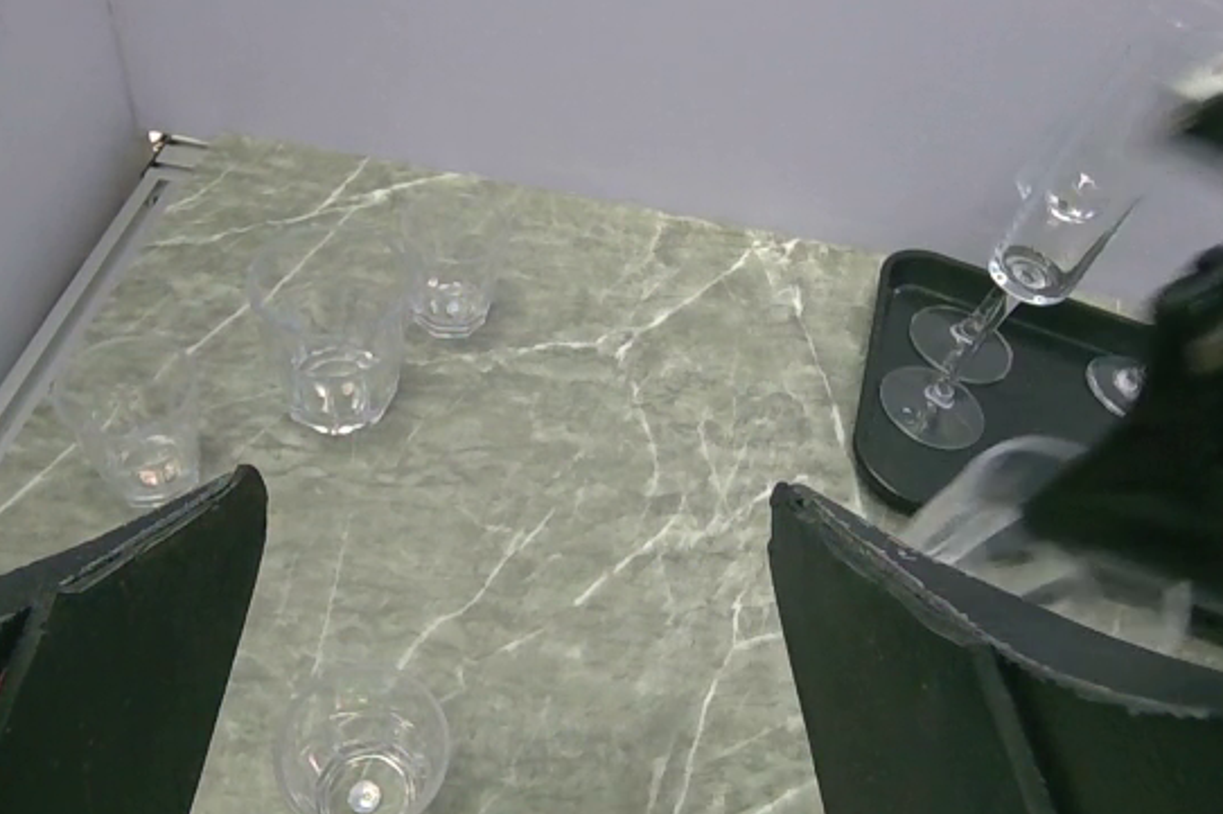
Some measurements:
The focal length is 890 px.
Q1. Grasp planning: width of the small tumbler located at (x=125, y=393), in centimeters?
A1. Close to 6.9cm.

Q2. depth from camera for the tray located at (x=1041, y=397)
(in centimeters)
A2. The depth is 59.8cm.

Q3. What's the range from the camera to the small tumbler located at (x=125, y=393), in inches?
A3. That's 19.3in.

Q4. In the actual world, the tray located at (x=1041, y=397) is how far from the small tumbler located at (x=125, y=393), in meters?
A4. About 0.582m.

